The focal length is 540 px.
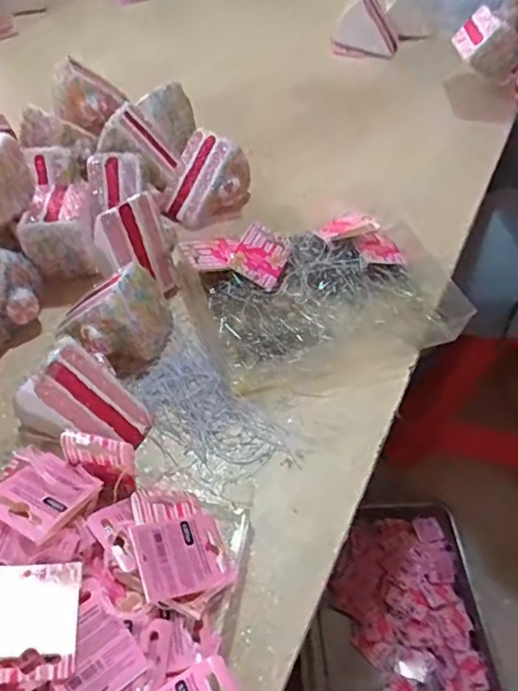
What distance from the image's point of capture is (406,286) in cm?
49.2

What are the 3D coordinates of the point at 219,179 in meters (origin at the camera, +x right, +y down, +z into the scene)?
(-0.038, -0.156, 0.518)

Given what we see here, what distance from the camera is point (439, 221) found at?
21.60 inches

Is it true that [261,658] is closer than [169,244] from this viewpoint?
Yes

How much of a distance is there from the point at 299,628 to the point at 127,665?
0.105m

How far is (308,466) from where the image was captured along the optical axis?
383mm

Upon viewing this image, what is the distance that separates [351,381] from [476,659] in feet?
2.446

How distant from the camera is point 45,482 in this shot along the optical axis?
314 mm

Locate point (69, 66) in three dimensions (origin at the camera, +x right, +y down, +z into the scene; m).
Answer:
(-0.205, -0.300, 0.589)

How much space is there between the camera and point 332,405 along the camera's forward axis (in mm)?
416

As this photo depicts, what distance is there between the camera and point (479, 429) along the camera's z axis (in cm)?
119.6

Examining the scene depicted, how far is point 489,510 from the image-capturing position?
1.253 m

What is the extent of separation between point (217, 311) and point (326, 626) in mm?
722

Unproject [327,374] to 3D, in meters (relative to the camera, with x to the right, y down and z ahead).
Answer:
(0.054, 0.023, 0.432)

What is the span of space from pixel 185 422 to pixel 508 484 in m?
1.059

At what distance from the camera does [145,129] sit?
1.821 feet

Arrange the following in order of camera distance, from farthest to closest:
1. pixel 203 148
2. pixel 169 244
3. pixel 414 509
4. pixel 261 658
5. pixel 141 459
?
pixel 414 509 > pixel 203 148 > pixel 169 244 > pixel 141 459 > pixel 261 658

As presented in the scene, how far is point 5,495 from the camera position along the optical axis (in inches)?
11.70

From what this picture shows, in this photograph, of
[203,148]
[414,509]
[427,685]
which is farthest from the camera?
[414,509]

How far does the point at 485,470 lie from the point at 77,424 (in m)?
1.098

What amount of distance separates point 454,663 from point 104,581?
2.737 feet

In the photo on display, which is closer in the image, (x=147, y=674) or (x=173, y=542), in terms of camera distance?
(x=147, y=674)
